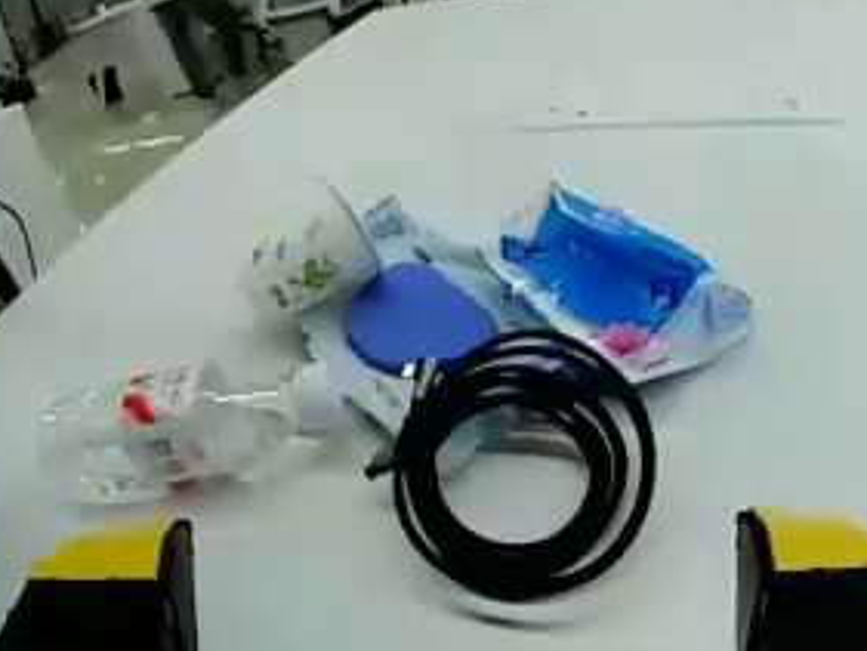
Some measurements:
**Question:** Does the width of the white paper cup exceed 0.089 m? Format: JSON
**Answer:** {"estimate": false}

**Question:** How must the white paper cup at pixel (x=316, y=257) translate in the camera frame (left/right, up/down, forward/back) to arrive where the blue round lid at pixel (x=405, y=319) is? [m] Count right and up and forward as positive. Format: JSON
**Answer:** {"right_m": 0.053, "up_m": -0.036, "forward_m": -0.001}

